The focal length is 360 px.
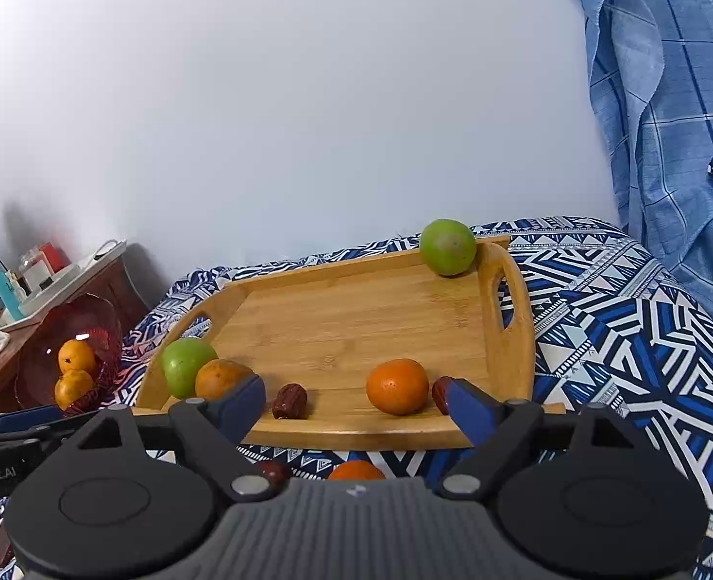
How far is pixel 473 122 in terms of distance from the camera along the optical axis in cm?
48.0

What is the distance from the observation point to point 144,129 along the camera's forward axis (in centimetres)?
56.4

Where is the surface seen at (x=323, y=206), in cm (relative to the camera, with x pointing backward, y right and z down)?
(-59.5, -5.5, -13.9)

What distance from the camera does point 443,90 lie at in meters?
0.46

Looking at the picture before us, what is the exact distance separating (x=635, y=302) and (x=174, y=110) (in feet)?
2.41

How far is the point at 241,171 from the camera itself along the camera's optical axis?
23.09 inches

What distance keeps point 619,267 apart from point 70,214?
1103 millimetres

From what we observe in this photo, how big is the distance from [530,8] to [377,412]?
22.17 inches

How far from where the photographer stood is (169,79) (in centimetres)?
50.6

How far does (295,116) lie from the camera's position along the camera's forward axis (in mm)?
521

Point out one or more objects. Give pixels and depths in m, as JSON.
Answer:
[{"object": "bright orange", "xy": [397, 385], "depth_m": 0.214}]

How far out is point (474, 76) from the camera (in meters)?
0.44

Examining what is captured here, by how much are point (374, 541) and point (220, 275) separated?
624 mm

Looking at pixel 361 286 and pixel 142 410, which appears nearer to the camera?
pixel 142 410

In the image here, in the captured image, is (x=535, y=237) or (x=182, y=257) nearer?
(x=535, y=237)

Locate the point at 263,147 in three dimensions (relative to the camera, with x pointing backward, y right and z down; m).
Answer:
(-0.557, -0.155, -0.237)

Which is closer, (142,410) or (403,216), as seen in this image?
(142,410)

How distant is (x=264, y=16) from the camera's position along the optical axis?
435 millimetres
